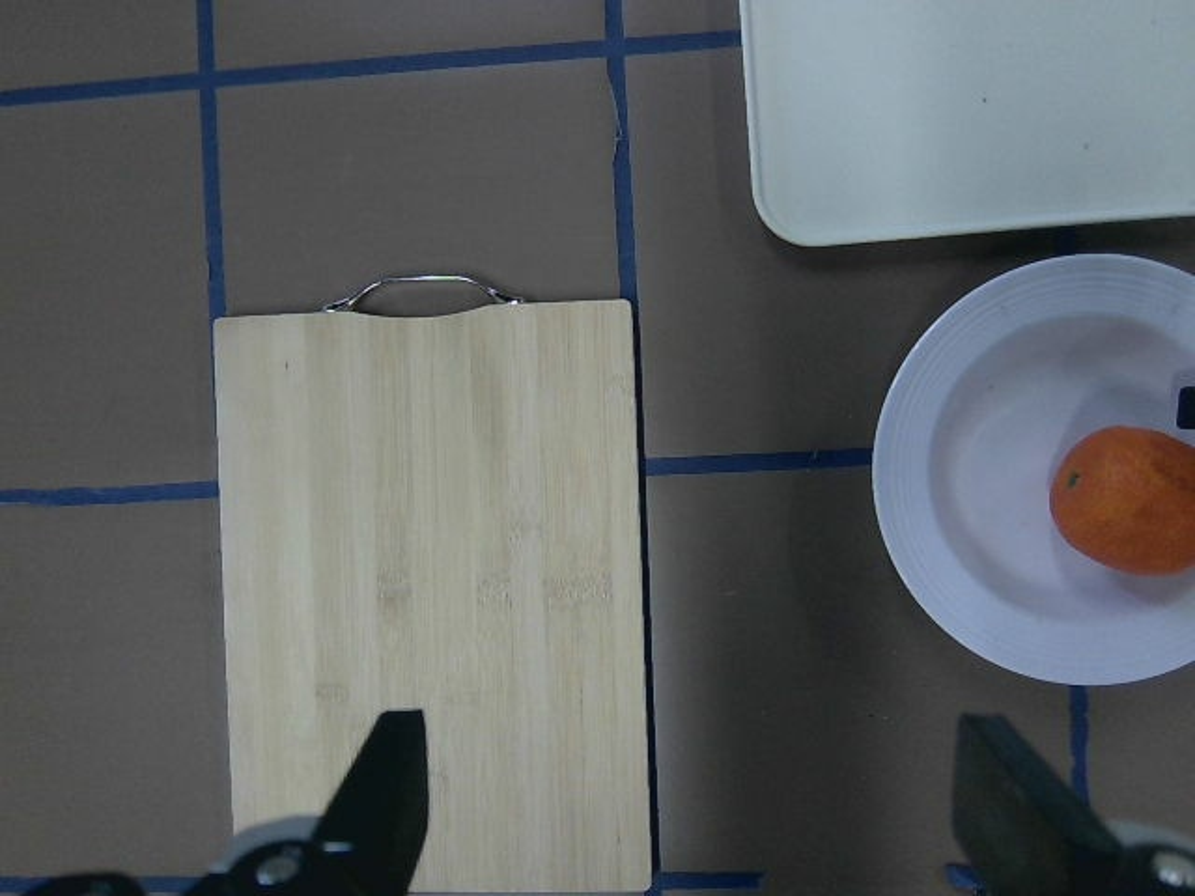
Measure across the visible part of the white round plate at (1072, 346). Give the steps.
Real size ≈ 21.9 cm
Edge pixels: (1033, 264), (1033, 676)
Apparent size = 676 - 264 = 412 px
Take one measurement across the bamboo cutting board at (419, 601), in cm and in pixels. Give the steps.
Real size ≈ 24.7 cm
Edge pixels: (226, 608), (642, 594)
Apparent size = √((642 - 226)² + (608 - 594)²) = 416 px
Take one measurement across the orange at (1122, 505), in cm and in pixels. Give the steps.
Real size ≈ 7.6 cm
Edge pixels: (1122, 426), (1122, 570)
Apparent size = 570 - 426 = 144 px
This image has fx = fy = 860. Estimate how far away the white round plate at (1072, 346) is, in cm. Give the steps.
Depth = focal length · real size / apparent size = 860 · 21.9 / 412 = 45.7 cm
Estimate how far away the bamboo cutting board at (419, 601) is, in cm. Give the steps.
Depth = focal length · real size / apparent size = 860 · 24.7 / 416 = 51.1 cm
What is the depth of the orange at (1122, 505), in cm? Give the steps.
Depth = focal length · real size / apparent size = 860 · 7.6 / 144 = 45.4 cm
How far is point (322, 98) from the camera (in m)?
0.506
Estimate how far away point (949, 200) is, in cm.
47.9
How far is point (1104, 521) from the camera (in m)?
0.443
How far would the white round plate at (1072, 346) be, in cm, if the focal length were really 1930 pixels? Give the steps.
Depth = focal length · real size / apparent size = 1930 · 21.9 / 412 = 102.6 cm
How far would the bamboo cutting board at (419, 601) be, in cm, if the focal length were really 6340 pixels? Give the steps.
Depth = focal length · real size / apparent size = 6340 · 24.7 / 416 = 376.4 cm
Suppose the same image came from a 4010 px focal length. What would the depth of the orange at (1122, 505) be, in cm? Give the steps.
Depth = focal length · real size / apparent size = 4010 · 7.6 / 144 = 211.6 cm
